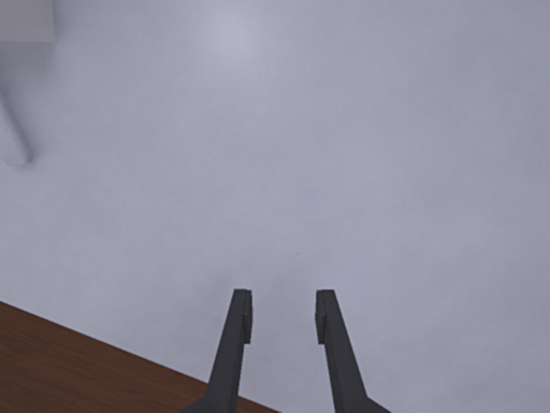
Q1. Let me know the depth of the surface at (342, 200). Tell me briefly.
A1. Close to 0.176 meters.

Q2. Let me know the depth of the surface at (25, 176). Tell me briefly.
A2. Close to 0.168 meters.

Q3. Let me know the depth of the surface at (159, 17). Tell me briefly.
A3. Close to 0.137 meters.

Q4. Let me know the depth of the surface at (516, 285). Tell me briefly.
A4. Close to 0.204 meters.

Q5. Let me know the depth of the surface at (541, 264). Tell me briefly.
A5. Close to 0.197 meters.

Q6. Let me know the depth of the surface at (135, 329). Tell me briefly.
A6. Close to 0.217 meters.

